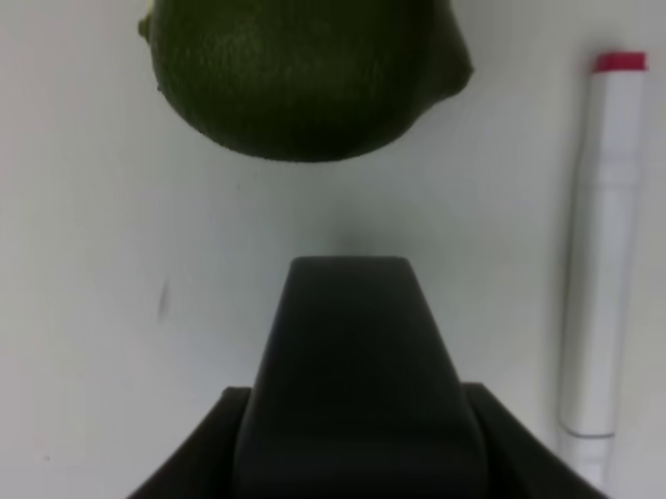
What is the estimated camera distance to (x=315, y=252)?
19.2cm

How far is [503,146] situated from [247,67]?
0.089 metres

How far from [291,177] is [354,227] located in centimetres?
2.4

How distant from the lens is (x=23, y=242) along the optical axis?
186 millimetres

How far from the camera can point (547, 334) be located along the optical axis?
0.654 feet

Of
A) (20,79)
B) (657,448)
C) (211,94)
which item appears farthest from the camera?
(657,448)

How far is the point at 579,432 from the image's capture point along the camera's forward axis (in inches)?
7.59

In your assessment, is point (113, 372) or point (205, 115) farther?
point (113, 372)

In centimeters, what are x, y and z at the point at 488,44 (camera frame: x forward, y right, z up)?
(18.0, 4.4, 5.7)

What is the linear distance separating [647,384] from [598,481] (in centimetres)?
3.6

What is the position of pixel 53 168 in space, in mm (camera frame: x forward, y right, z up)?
(182, -79, 22)

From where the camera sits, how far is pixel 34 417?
19.8 centimetres

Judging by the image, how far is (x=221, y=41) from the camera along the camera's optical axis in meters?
0.127

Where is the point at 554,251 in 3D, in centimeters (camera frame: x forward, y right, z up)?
(19.3, 6.8, -0.2)

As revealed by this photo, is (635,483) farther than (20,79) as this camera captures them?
Yes

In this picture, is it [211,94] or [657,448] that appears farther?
[657,448]

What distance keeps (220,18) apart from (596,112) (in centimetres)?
10.8

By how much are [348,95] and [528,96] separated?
0.241 ft

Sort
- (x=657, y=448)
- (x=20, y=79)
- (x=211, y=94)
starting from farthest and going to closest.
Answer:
(x=657, y=448), (x=20, y=79), (x=211, y=94)

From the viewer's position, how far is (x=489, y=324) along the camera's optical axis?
0.199 m

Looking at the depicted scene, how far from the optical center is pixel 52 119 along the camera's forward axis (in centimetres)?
17.9

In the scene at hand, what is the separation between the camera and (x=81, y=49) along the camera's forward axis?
17.5 centimetres
